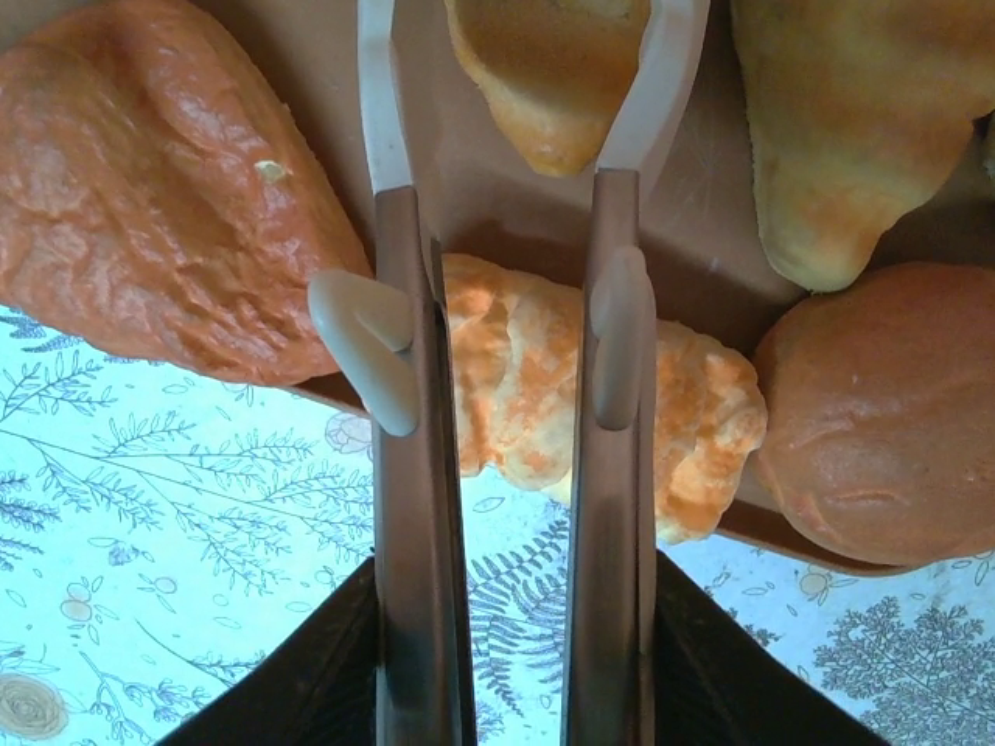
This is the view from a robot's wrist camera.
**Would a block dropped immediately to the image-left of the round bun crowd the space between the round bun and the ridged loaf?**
yes

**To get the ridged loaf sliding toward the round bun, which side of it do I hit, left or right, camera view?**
left

